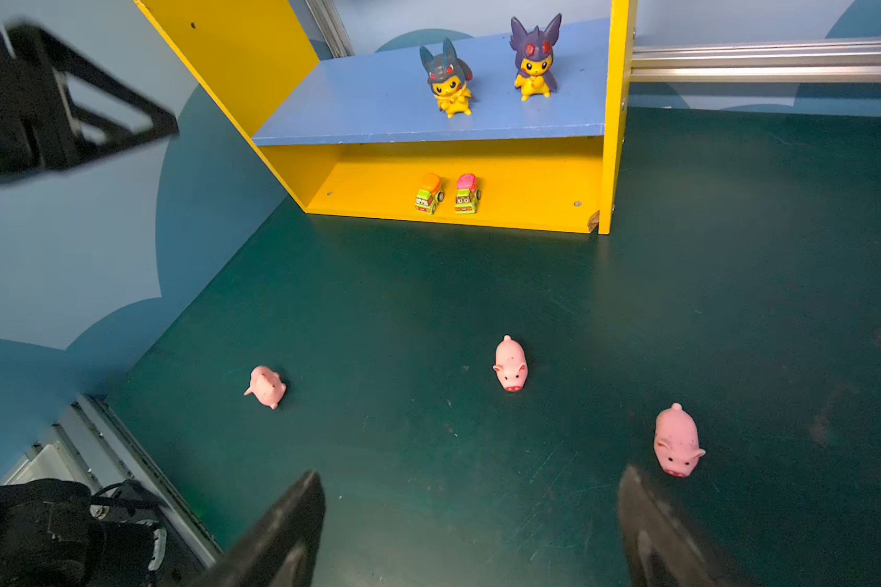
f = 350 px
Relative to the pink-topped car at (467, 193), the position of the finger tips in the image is lower.
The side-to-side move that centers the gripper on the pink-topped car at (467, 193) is 0.007 m right.
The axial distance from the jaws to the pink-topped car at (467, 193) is 0.439 m.
